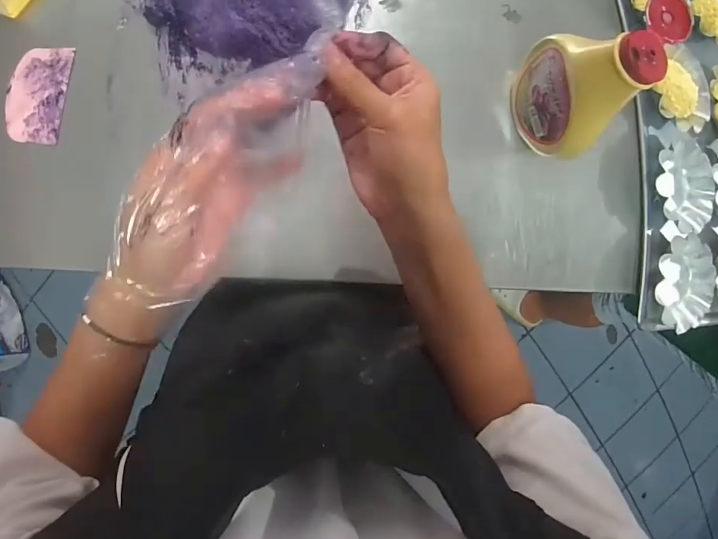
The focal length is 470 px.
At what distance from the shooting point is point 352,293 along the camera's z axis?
1.470 ft

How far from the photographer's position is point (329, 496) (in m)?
0.206

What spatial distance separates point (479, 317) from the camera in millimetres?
326

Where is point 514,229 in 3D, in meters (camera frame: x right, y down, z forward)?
(0.162, -0.040, 0.464)

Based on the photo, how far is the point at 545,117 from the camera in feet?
1.229

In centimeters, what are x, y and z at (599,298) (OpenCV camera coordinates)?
(57.7, 6.6, 100.4)

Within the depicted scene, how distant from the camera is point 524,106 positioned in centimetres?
40.8

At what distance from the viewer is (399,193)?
0.901 ft

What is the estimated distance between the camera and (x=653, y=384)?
4.964 ft

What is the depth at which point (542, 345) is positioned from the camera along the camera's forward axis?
1.425 metres

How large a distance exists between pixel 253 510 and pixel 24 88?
20.54 inches

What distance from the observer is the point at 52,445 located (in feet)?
0.906

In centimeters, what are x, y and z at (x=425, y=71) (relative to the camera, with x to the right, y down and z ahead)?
(4.6, -12.3, 27.6)
